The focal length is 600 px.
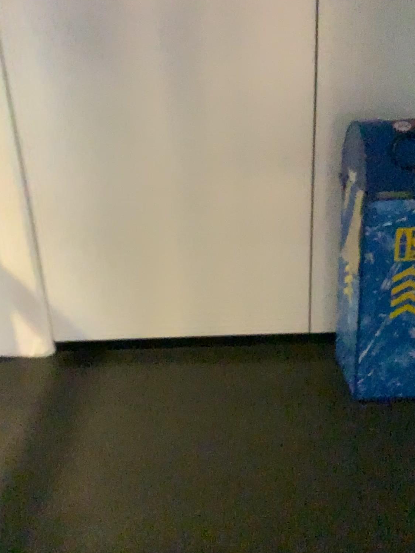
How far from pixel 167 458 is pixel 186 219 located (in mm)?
1027

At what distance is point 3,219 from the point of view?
8.65 feet

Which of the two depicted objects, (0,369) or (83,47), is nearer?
(83,47)

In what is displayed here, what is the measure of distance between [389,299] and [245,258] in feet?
2.31

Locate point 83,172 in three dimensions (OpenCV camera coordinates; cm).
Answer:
(-53, -45, 257)

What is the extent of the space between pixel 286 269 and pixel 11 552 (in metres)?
1.60

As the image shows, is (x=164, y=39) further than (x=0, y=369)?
No

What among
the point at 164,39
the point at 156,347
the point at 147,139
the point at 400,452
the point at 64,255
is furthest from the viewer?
the point at 156,347

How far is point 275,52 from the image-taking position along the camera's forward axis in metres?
2.36

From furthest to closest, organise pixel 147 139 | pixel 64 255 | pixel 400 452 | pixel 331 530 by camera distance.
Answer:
pixel 64 255, pixel 147 139, pixel 400 452, pixel 331 530

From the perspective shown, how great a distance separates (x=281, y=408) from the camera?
2458 millimetres

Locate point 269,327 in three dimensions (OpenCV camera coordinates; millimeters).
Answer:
(299, 246, 2855)

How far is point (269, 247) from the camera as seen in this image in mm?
2689

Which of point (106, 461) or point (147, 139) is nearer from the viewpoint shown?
point (106, 461)

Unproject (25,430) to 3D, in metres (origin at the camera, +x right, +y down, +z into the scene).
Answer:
(-0.73, 0.62, 2.38)

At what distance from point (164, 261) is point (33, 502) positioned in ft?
3.84

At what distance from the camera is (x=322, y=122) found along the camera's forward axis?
2.46 meters

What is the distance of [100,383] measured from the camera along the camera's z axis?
2.70 meters

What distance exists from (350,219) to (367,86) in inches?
22.7

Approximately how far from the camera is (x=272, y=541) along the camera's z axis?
1.83m

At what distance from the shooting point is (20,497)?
2035mm

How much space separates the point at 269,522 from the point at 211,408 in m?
0.66

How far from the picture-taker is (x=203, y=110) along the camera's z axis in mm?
2450
